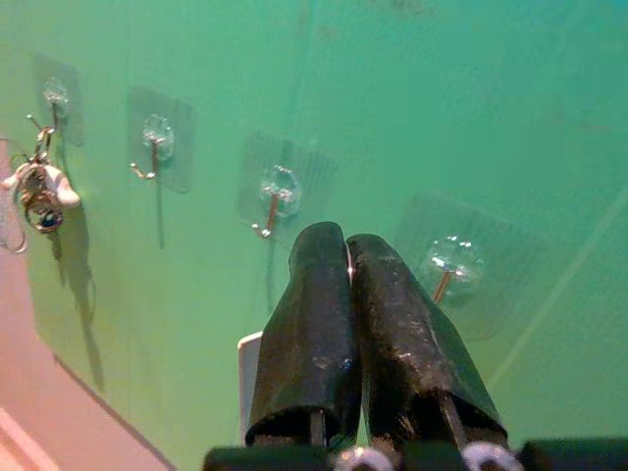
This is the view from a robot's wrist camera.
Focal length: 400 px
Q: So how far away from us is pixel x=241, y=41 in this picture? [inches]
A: 7.2 in
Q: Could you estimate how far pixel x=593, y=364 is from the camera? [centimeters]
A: 15.4 cm
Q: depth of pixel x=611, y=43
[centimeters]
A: 11.8 cm
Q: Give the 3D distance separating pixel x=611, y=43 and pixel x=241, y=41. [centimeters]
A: 14.1 cm
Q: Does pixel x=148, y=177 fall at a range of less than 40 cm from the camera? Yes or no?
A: yes
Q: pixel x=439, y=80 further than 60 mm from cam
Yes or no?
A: yes
